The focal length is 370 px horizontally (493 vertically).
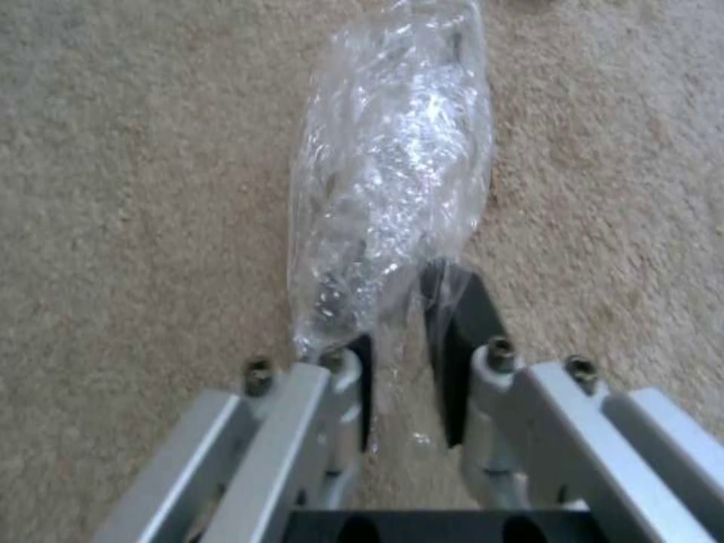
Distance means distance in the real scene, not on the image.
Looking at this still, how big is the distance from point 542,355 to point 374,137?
0.107m

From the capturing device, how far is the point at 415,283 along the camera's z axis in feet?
0.373

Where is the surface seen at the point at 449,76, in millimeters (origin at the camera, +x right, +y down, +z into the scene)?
(31, -53, 132)

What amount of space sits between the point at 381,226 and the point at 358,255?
0.010 meters

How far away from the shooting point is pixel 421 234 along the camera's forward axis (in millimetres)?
116

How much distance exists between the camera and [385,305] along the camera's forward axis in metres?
0.111

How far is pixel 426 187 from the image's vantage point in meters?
0.120

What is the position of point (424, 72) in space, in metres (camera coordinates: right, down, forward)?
(0.023, -0.054, 0.132)

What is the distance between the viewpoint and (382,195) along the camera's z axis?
11.6 cm

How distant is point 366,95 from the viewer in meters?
0.128

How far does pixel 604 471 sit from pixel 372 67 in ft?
0.372

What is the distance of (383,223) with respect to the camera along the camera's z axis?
0.374 ft

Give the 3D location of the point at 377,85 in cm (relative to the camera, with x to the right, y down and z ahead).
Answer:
(0.6, -4.9, 12.9)

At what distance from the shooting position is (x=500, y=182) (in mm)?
184

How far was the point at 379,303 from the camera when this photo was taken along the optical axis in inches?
4.36
